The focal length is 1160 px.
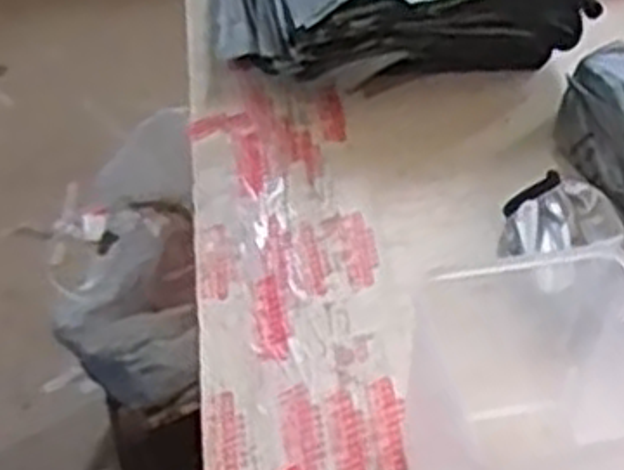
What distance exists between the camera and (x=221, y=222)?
3.149 ft

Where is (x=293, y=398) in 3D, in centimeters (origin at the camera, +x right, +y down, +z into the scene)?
(-1.2, 11.5, 84.8)

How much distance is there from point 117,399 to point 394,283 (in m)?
0.539

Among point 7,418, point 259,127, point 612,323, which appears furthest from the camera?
point 7,418

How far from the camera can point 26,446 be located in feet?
5.484

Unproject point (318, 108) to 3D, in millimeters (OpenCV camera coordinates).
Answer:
(6, -116, 1057)

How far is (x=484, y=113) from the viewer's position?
1053 mm

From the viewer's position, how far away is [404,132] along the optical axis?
1.044 metres

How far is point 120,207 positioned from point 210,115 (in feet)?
1.223

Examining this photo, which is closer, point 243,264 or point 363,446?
point 363,446

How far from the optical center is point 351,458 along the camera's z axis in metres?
0.813

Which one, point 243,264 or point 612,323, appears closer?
point 612,323

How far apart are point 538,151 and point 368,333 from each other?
0.261 metres

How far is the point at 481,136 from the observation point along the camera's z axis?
1.042 meters

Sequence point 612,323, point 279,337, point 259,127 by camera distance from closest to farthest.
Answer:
point 612,323 < point 279,337 < point 259,127

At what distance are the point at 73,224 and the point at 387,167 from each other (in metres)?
1.001

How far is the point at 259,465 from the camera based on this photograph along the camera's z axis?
80.7 centimetres

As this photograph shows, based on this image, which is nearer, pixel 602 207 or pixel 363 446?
pixel 363 446

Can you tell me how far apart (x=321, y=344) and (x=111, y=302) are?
508 mm

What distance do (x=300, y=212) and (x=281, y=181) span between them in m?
0.039

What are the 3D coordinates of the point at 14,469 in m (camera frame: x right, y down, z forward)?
(-0.398, 0.312, 1.656)

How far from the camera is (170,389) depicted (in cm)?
132.9

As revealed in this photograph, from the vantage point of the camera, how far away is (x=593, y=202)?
3.152 ft
